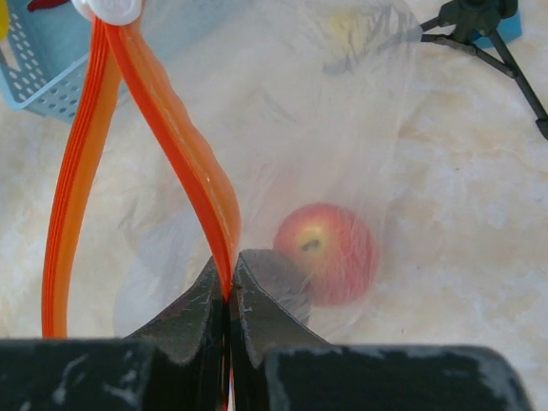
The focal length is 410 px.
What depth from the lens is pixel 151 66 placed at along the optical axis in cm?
10.9

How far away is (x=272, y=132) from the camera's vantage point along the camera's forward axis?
15.92 inches

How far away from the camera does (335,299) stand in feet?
1.207

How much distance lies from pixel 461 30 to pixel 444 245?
0.177m

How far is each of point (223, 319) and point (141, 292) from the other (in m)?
0.338

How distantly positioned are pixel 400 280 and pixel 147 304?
0.790ft

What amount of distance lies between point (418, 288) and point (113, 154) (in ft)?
1.092

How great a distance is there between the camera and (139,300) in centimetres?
40.7

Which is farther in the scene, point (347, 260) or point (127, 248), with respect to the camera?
point (127, 248)

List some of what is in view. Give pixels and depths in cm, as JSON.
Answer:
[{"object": "zipper", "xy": [170, 140], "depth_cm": 11.1}, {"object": "bag", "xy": [330, 97], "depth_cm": 39.5}]

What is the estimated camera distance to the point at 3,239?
454 mm

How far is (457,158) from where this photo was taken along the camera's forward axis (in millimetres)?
367

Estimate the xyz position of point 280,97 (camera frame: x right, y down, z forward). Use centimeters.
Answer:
(0.5, -10.6, 40.8)

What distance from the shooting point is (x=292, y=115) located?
402 mm

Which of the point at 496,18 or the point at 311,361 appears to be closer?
the point at 311,361

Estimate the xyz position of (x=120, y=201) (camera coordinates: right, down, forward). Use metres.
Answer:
(-0.165, -0.005, 0.428)

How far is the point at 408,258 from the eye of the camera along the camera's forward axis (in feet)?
1.194

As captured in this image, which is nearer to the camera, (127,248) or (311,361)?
(311,361)
